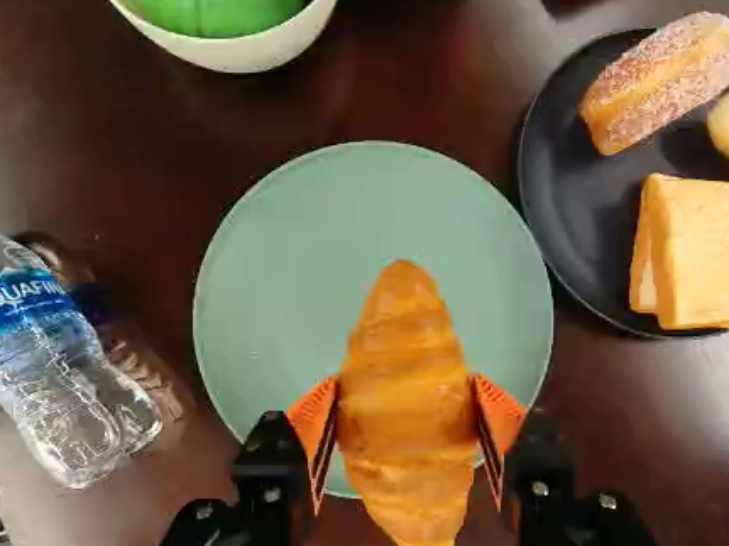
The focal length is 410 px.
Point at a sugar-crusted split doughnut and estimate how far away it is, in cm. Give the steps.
Position in the image: (665, 81)
Edges: (640, 41), (682, 114)
Size in the image = √((682 - 640)² + (114 - 41)²) = 84 px
Physical size ≈ 5.9 cm
Distance = focal length · physical size / size in the image = 410 · 5.9 / 84 = 28.8 cm
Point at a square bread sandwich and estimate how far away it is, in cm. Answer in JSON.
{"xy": [728, 257], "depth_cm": 28.7}
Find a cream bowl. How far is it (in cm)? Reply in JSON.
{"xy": [254, 49], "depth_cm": 25.9}
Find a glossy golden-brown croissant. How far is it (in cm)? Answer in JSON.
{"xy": [406, 413], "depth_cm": 16.6}
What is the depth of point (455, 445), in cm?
17.1
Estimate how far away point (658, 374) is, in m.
0.33
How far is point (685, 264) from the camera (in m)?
0.29
